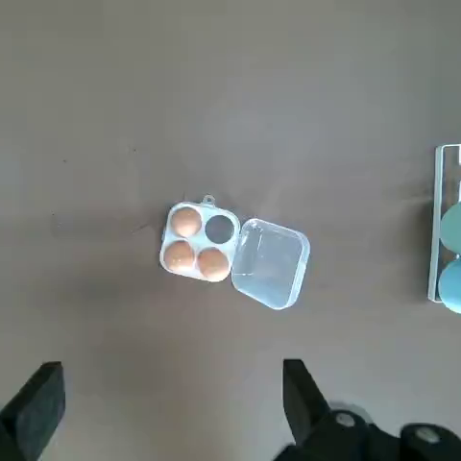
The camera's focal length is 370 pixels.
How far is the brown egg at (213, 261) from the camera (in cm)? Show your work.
True span ≈ 4.3 cm
Opposite edges: (213, 248), (213, 280)
Span in pixels = 280 - 248 = 32 px
Depth = focal length × true span / span in pixels = 370 × 4.3 / 32 = 49.7 cm
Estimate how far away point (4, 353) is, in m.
0.588
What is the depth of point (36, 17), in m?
0.512
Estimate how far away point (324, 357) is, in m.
0.572
